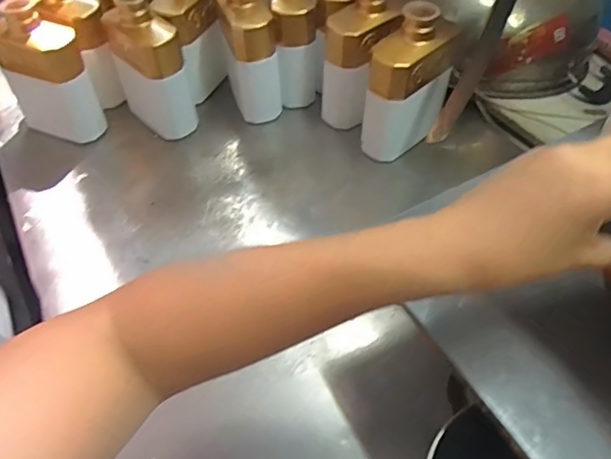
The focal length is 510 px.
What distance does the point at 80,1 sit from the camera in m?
0.586

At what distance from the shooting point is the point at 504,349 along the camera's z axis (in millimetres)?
330

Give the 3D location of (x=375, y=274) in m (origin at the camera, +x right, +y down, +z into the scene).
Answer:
(0.037, 0.024, 0.272)

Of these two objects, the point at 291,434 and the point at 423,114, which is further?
the point at 423,114

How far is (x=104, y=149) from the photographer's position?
62.7 centimetres

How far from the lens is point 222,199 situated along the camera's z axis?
0.584 meters

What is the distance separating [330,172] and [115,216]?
0.257 meters

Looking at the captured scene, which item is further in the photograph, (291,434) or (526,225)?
(291,434)

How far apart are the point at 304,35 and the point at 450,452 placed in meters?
0.475

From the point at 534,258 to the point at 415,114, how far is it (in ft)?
1.196

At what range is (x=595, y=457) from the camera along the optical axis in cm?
28.5

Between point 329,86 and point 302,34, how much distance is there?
0.224ft

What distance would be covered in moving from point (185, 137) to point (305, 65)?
0.178 meters

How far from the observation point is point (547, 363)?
0.323 metres

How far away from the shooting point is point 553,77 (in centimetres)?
69.7

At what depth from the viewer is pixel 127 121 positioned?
0.656 metres

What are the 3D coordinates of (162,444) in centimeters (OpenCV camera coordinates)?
(-11.5, 17.3, 40.5)

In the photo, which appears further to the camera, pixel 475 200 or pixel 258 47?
pixel 258 47

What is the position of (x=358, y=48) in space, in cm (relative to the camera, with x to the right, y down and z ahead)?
(5.9, -20.2, 56.7)

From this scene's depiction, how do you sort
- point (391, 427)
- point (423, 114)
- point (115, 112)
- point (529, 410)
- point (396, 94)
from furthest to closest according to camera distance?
point (115, 112), point (423, 114), point (396, 94), point (391, 427), point (529, 410)

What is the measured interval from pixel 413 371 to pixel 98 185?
16.03 inches

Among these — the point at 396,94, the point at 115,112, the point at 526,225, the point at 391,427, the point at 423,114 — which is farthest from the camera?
the point at 115,112

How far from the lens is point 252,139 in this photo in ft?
2.162
